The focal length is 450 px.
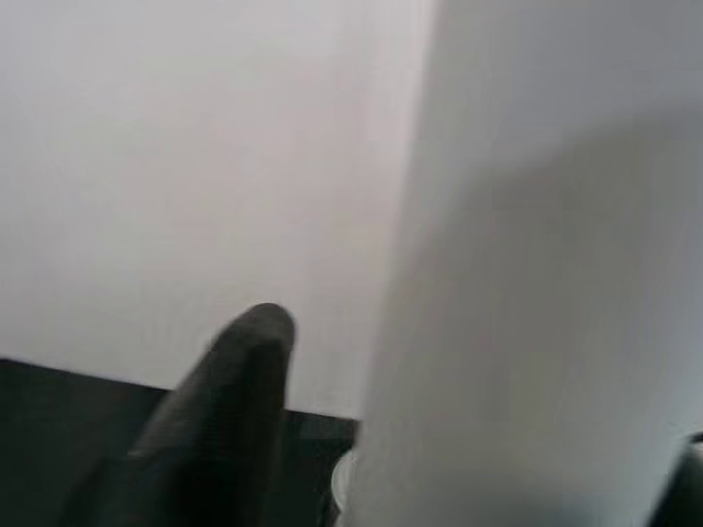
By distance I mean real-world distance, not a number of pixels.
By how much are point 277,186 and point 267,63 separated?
90 mm

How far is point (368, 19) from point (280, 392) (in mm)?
278

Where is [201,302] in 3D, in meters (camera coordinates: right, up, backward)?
(-0.142, -0.037, -0.416)

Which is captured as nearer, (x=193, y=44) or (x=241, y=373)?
(x=241, y=373)

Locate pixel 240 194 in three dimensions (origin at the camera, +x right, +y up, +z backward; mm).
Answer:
(-94, 54, -367)

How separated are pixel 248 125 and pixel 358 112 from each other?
0.275 feet

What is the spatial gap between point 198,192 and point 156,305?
125 mm

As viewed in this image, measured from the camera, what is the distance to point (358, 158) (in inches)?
13.40

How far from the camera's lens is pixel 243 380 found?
73mm

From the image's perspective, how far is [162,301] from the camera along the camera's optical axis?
1.375 ft

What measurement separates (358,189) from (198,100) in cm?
13.6

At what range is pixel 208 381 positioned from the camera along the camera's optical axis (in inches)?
2.88

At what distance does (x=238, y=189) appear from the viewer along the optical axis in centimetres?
36.5

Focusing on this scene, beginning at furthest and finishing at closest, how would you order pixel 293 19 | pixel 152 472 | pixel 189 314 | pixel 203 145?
pixel 189 314
pixel 203 145
pixel 293 19
pixel 152 472

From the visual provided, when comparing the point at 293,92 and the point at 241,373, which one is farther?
the point at 293,92

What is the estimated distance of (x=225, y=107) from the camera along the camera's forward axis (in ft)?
1.100

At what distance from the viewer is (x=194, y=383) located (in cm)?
7.5

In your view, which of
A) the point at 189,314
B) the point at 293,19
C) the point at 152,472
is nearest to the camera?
the point at 152,472

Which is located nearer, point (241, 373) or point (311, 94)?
point (241, 373)

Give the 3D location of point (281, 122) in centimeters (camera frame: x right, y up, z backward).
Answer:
(-5.6, 10.3, -33.6)

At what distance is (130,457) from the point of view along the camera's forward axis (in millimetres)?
68

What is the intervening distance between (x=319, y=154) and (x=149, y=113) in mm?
133

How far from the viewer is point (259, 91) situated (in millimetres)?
327
